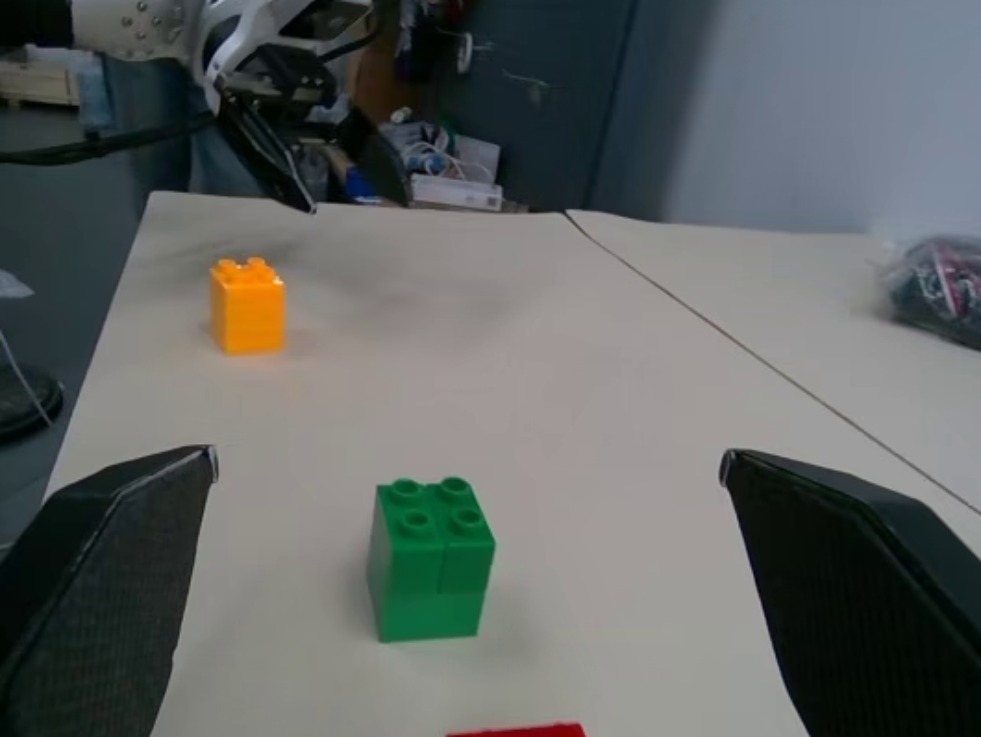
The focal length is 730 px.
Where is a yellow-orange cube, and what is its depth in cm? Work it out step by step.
Pixel: (247, 291)
Edges: (248, 263), (248, 352)
Apparent size = 352 - 263 = 89 px
True size ≈ 4.4 cm
Depth = focal length · true size / apparent size = 730 · 4.4 / 89 = 36.1 cm
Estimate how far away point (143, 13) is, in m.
0.414
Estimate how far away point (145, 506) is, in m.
0.076
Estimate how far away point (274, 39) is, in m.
0.385
